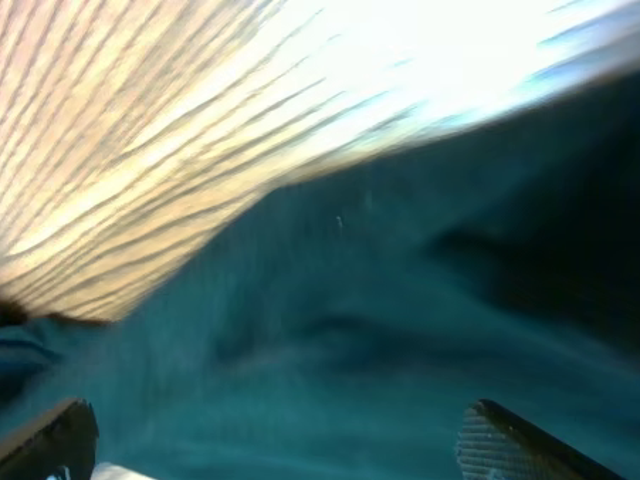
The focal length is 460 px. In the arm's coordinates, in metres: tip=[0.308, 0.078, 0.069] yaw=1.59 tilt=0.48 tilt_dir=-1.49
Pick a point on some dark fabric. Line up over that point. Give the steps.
Dark fabric: at (500, 269)
Where the gripper would land: (382, 268)
Gap right in the picture ≈ 0.035 m
Gap up in the picture ≈ 0.008 m
Picture right, in the arm's axes = (cos(yaw), sin(yaw)) = (cos(1.59), sin(1.59)) = (-0.019, 1.000)
Picture up, in the arm's axes = (-sin(yaw), cos(yaw)) = (-1.000, -0.019)
Move = gap right × picture right + gap up × picture up = 0.035 × (-0.019, 1.000) + 0.008 × (-1.000, -0.019) = (-0.009, 0.035) m
New position = tip + move = (0.308, 0.078) + (-0.009, 0.035) = (0.299, 0.113) m
Length of the move = √((-0.009)² + 0.035²) = 0.036 m
Lined up already (within 0.02 m)? 0.036 ≥ 0.02, so no
